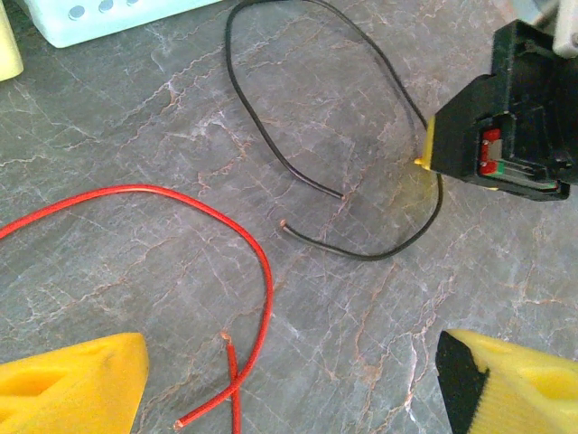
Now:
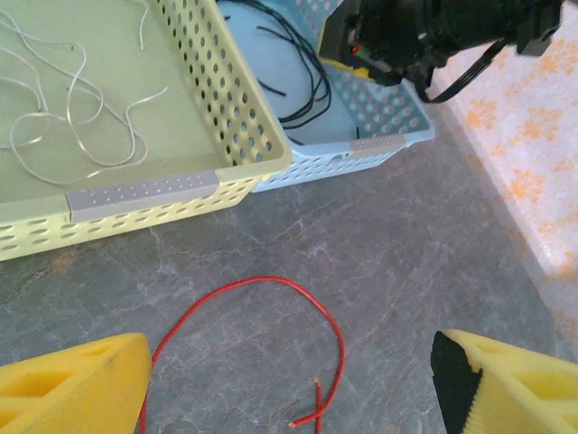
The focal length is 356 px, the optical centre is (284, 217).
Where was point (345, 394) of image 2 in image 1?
[282, 343]
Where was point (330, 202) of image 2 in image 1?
[224, 45]
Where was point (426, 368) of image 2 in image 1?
[418, 268]
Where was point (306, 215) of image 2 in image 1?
[181, 72]
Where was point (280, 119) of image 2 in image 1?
out of view
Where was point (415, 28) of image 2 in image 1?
moved
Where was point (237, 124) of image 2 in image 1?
out of view
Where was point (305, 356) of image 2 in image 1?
[202, 303]
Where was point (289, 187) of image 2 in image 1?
[141, 29]
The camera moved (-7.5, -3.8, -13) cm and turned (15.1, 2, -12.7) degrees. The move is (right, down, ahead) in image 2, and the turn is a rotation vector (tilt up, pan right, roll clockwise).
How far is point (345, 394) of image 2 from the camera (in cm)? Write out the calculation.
In image 1: (282, 343)
Lens distortion: small
Without the rotation = (282, 343) rotated by (-15.1, -2, 12.7) degrees = (225, 456)
Shift in x = 225 - 345 = -120 px
Pixels from centre = 225 - 284 = -59 px
Depth = (focal length * move right - pixels from centre * move ahead) / shift = (356 * (-7.5) - (-59) * (-13)) / (-120) = (-2670 - 767) / (-120) = -3437 / (-120) = 28.6 cm
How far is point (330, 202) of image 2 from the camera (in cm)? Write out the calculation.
In image 1: (224, 45)
Lens distortion: small
Without the rotation = (224, 45) rotated by (-15.1, -2, 12.7) degrees = (243, 139)
Shift in x = 243 - 330 = -87 px
Pixels from centre = 243 - 284 = -41 px
Depth = (focal length * move right - pixels from centre * move ahead) / shift = (356 * (-7.5) - (-41) * (-13)) / (-87) = (-2670 - 533) / (-87) = -3203 / (-87) = 36.8 cm
